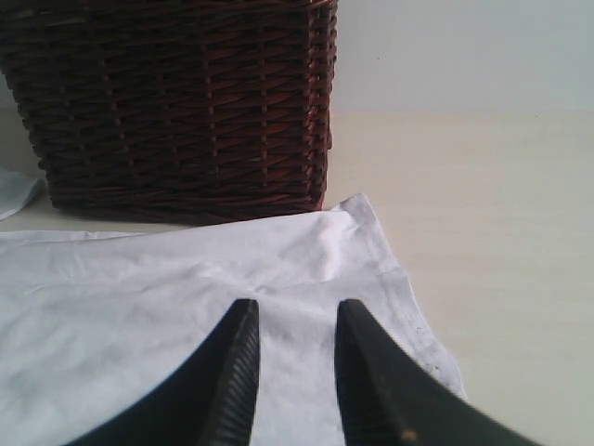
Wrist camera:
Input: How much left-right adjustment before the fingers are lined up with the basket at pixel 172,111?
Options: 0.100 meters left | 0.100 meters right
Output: 0.100 meters left
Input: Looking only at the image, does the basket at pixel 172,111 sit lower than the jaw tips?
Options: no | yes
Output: no
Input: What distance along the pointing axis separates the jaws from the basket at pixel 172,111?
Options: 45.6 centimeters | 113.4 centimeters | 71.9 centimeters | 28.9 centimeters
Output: 28.9 centimeters
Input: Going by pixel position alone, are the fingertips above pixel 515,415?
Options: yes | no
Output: yes
